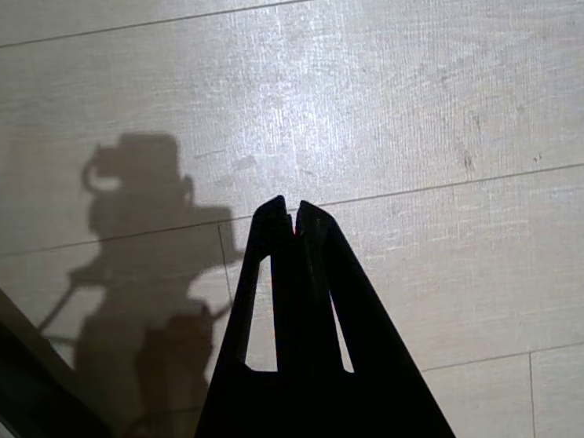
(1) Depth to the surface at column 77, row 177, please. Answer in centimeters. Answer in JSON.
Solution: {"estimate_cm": 48.1}
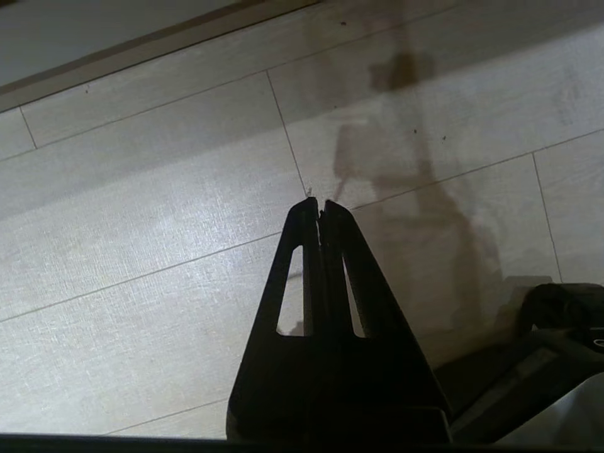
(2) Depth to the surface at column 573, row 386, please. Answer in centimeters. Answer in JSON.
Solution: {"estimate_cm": 29.9}
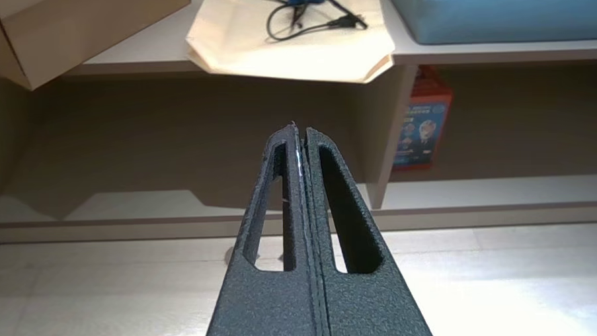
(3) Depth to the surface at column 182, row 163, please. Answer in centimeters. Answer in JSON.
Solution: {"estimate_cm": 93.0}
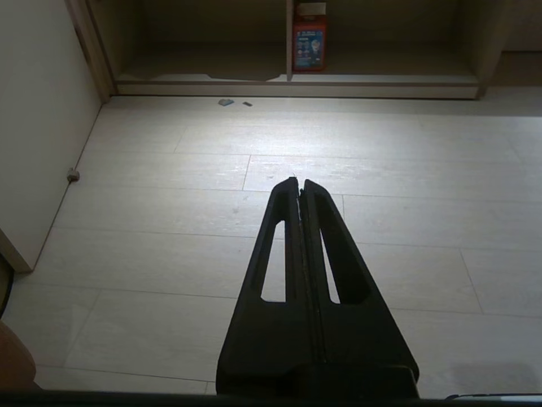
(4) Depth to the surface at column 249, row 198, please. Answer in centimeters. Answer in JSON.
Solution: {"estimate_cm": 112.5}
